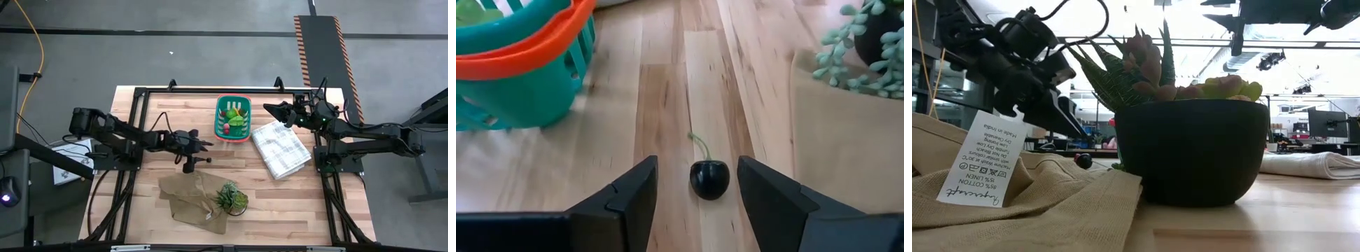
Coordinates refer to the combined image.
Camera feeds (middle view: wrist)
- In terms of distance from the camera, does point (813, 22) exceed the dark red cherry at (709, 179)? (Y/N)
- Y.
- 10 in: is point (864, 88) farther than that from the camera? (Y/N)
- N.
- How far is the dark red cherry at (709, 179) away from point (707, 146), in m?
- 0.04 m.
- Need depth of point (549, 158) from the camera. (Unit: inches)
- 6 in.
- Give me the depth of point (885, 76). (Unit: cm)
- 18 cm.
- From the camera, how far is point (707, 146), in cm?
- 17 cm.
